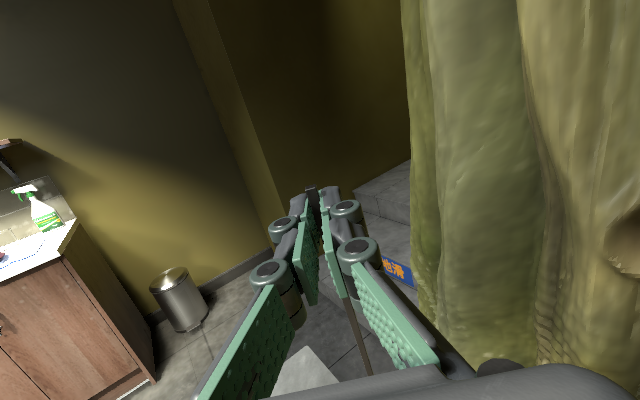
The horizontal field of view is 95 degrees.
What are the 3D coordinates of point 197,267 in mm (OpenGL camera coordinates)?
(-921, -507, -2232)

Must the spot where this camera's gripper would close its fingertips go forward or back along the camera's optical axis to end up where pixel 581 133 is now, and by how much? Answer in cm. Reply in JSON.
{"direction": "forward", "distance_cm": 22.8}

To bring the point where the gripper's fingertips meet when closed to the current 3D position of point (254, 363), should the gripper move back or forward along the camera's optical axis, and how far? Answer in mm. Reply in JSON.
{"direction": "back", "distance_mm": 83}

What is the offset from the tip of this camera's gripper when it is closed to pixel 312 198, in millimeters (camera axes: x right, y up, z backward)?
(-4, 13, 2)

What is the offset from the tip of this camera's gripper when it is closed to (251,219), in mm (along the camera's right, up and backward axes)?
(-553, -145, -2226)

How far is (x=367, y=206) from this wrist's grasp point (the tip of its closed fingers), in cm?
191.1

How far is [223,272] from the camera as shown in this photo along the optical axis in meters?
2.342

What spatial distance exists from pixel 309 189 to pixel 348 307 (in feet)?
0.288

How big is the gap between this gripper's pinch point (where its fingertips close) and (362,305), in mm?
72

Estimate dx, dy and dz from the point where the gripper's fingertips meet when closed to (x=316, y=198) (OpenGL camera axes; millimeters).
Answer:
(-2, 13, 2)

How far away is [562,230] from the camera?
1.734ft

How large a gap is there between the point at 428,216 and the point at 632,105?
0.603 metres

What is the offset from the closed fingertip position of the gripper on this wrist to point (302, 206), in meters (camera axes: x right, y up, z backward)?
(-0.010, 0.009, 0.007)

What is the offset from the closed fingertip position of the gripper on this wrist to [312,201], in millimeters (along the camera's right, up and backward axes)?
(-4, 11, 1)

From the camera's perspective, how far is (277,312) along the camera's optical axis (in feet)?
0.339

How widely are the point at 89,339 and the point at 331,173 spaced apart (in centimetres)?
156.4

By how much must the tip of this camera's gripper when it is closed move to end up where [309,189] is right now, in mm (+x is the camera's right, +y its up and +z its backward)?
(-6, 18, 4)

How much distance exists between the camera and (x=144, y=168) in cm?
193.6

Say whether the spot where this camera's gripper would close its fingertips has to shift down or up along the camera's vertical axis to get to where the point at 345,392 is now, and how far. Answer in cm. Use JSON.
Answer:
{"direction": "down", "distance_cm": 1.9}

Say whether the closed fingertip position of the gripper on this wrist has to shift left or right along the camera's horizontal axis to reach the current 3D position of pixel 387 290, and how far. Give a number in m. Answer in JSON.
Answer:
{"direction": "right", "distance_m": 0.019}
